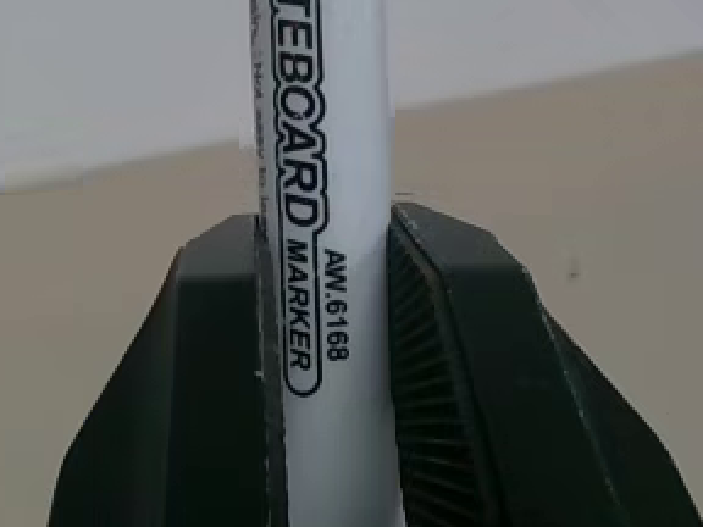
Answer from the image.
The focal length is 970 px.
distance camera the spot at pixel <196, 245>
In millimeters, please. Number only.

82

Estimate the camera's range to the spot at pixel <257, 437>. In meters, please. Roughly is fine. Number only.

0.06

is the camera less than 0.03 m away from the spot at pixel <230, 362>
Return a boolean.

False

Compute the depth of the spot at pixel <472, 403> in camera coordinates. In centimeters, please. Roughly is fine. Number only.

7

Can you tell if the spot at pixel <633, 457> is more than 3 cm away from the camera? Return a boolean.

True

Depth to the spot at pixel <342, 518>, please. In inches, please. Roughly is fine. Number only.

4

